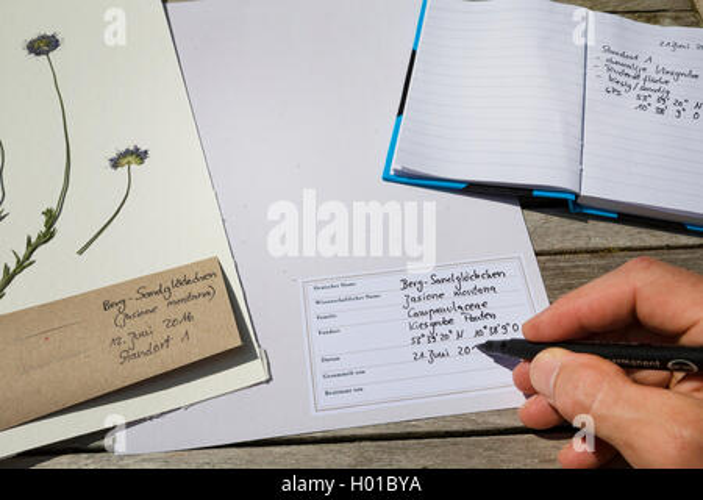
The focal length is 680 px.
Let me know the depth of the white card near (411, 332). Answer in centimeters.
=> 31.9
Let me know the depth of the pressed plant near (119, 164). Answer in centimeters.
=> 35.6
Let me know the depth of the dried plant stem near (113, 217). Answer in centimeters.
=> 34.3
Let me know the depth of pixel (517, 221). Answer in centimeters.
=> 34.6
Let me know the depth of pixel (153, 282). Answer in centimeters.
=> 32.1
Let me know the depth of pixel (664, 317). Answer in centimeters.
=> 28.6
